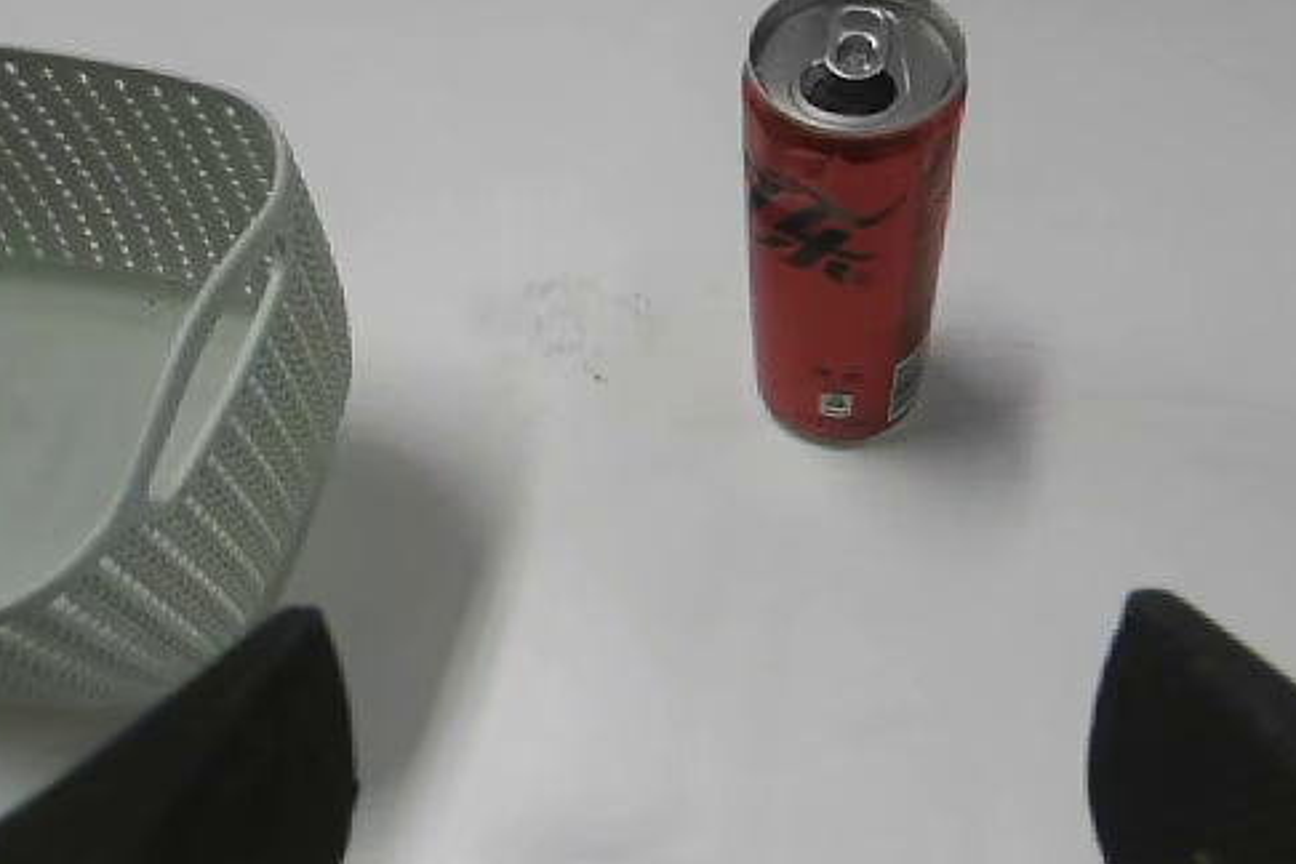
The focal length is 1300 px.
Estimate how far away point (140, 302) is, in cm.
39.2
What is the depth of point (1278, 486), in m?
0.387
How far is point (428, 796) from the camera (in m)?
0.357
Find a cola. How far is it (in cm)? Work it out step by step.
Position in the image: (849, 209)
Opposite edges: (748, 212), (948, 212)
Span in the image = 948 - 748 = 200 px
Real span ≈ 4.9 cm
Distance from the camera = focal length · real span / span in the image = 1300 · 4.9 / 200 = 31.9 cm
